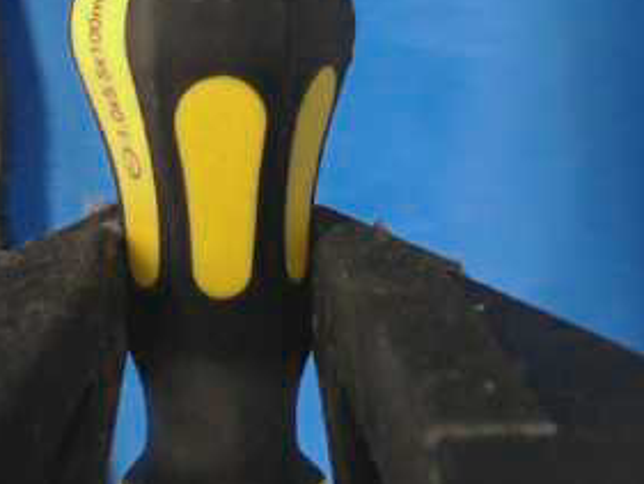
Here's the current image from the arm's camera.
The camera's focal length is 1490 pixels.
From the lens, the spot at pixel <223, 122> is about 13 cm away.
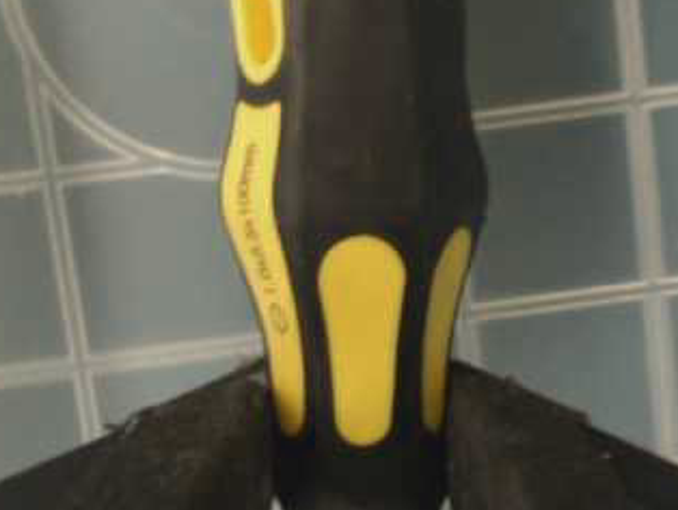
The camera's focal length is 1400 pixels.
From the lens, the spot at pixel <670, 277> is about 20 cm away.
